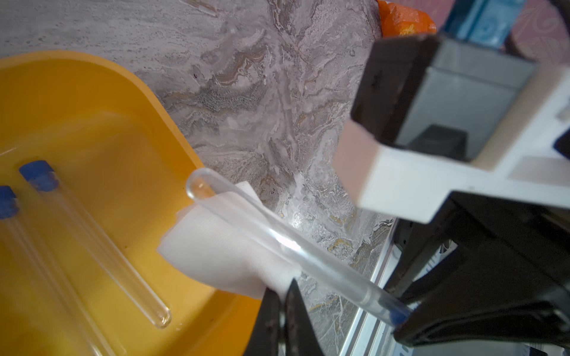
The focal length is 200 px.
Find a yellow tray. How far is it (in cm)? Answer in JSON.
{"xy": [84, 117], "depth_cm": 17.2}
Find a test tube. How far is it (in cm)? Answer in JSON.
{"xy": [48, 189], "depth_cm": 15.6}
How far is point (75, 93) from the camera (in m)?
0.154
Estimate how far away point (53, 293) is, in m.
0.152
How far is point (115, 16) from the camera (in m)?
0.199
